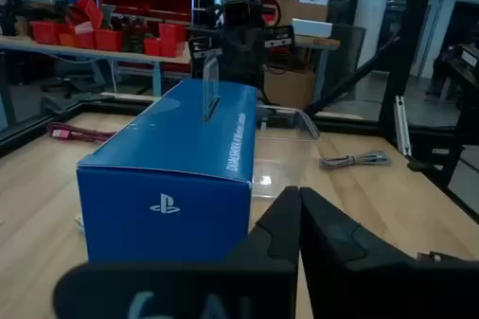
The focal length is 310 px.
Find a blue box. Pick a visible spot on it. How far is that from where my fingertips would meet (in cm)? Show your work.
Where the fingertips would meet: at (303, 205), depth ≈ 11.0 cm
Blue box: at (174, 176), depth ≈ 11.6 cm
Forward = object depth - fingertip depth = 11.6 - 11.0 = 0.6 cm
Right of the fingertips ≈ -4.8 cm
Down from the fingertips ≈ -1.0 cm
Total distance = √(forward² + right² + down²) = √(0.6² + (-4.8)² + (-1.0)²) = 4.9 cm
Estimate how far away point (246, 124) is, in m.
0.179
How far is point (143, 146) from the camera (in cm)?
13.2
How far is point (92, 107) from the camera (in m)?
0.713
